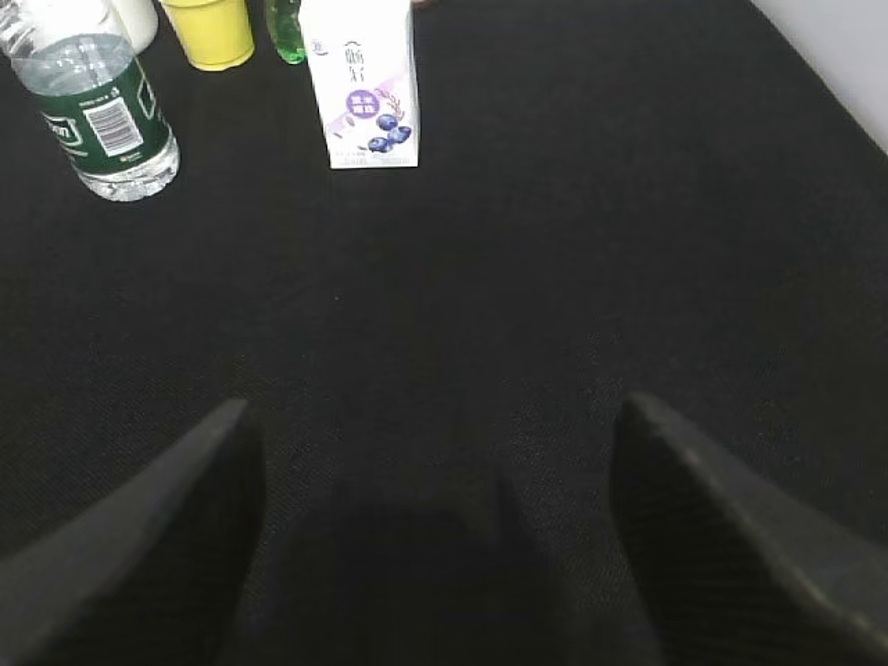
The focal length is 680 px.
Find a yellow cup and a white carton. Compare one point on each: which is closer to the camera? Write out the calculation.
Yellow cup: pixel (212, 31), depth ~ 44.3 cm
White carton: pixel (364, 86), depth ~ 35.4 cm
Comparison: 35.4 < 44.3
Answer: white carton
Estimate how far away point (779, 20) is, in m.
0.472
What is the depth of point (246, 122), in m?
0.423
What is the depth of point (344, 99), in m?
0.360
